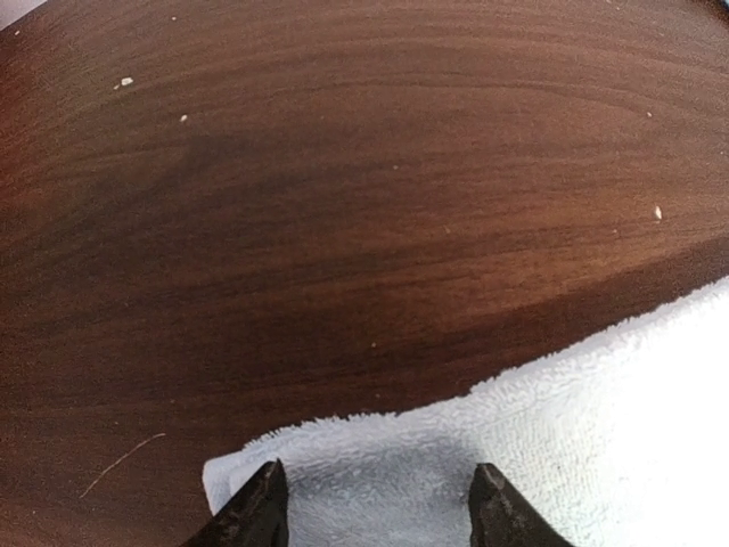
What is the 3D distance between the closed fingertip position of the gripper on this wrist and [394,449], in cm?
1.2

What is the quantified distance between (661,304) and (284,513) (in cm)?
14.5

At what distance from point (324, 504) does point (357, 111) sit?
136 mm

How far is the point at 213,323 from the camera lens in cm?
11.8

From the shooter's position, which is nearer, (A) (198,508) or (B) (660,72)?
(A) (198,508)

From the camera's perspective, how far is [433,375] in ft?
0.37

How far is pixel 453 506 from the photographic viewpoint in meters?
0.10

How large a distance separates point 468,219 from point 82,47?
9.87 inches

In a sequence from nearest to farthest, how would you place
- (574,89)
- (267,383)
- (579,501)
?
(579,501) < (267,383) < (574,89)

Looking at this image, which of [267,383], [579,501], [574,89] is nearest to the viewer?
[579,501]

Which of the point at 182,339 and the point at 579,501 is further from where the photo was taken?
the point at 182,339

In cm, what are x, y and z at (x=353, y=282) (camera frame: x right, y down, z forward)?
(-0.7, -0.1, 12.0)

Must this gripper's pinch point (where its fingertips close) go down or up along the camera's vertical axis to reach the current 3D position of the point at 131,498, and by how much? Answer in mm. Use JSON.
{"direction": "down", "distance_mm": 24}

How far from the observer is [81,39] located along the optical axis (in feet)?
0.53

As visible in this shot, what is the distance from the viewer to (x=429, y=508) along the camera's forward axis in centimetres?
9.8

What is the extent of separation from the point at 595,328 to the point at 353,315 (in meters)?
0.08

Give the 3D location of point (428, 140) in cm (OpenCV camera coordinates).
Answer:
(2.0, -5.2, 13.2)

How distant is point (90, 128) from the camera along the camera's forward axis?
0.14 meters

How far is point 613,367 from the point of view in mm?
101

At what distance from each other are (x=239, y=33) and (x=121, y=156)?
0.08 metres

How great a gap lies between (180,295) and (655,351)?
0.16 meters

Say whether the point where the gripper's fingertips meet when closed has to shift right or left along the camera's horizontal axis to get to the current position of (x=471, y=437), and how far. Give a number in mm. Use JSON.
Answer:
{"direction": "right", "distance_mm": 26}

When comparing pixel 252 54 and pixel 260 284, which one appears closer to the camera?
pixel 260 284

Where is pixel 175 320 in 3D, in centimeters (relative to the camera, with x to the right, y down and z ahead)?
(-6.8, 1.2, 11.9)

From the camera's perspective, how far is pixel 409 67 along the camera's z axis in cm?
14.1

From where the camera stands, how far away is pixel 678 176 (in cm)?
12.8

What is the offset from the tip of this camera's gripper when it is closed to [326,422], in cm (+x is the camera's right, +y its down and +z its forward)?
(-1.6, -1.2, 1.7)
